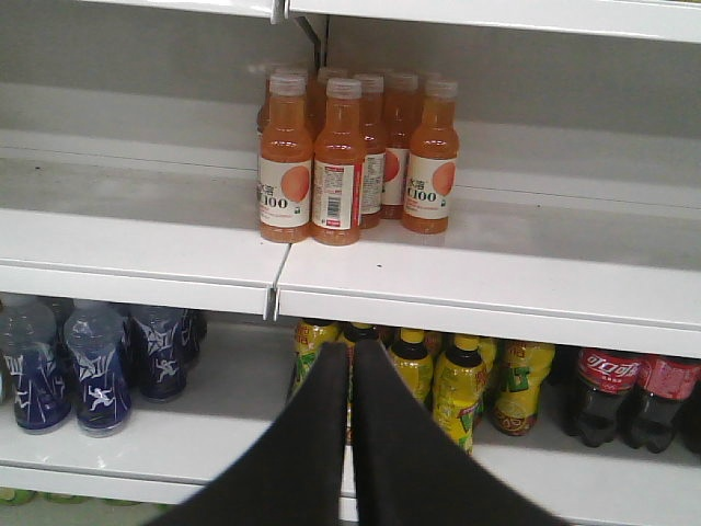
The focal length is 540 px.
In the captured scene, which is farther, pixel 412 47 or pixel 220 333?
pixel 220 333

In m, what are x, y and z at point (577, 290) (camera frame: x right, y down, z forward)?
(0.261, 0.050, 0.617)

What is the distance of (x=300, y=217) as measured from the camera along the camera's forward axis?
0.672 m

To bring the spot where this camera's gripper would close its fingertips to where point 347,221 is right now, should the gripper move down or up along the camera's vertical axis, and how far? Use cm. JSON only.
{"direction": "up", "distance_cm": 6.1}

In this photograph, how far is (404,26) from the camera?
0.784 metres

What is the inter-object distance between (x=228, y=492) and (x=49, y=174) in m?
0.896

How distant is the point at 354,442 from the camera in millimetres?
107

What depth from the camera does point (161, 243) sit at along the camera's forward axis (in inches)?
25.78

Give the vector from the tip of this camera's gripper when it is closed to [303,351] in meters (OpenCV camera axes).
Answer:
(-0.061, 0.117, 0.639)

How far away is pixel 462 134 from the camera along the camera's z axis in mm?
844

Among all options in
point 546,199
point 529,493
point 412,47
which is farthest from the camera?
point 546,199

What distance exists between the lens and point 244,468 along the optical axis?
7.1cm

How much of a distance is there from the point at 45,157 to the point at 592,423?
0.942 meters

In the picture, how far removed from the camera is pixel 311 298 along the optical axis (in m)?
0.581

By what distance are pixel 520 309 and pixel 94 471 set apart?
57.7cm

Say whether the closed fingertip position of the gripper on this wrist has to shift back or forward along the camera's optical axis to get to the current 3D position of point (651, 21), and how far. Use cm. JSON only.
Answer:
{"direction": "forward", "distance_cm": 31.7}

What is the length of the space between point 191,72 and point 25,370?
0.481 meters

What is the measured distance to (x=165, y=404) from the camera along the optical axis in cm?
83.0

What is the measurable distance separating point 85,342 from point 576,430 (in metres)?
0.701

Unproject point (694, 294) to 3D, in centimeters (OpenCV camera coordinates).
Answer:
(40.1, 5.5, 62.8)

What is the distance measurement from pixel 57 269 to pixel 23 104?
428 mm

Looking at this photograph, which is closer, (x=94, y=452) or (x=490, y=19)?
(x=490, y=19)

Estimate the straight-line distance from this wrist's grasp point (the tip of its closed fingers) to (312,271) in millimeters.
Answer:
500

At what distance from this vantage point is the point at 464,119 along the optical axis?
32.84 inches

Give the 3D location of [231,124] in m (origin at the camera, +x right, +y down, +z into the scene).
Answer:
(-0.183, -0.194, 0.860)

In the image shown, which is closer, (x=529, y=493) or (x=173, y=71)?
(x=529, y=493)

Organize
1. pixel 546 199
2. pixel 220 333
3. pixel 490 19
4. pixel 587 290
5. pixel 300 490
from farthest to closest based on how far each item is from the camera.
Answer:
pixel 220 333, pixel 546 199, pixel 587 290, pixel 490 19, pixel 300 490
